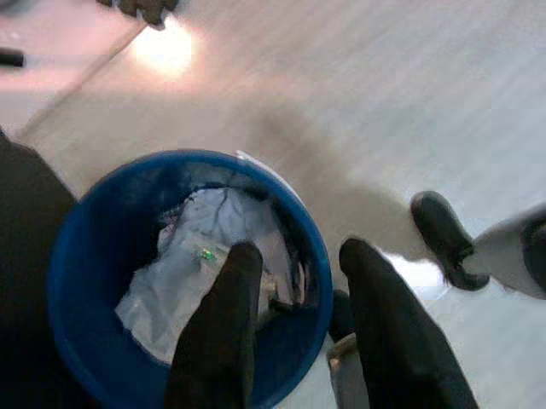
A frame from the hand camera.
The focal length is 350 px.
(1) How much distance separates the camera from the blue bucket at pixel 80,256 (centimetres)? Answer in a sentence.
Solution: The z-distance from the camera to the blue bucket at pixel 80,256 is 39.3 cm.
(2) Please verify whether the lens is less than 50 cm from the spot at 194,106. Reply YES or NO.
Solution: NO
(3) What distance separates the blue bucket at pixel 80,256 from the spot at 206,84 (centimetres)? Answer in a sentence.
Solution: The distance of the blue bucket at pixel 80,256 from the spot at 206,84 is about 38.7 cm.
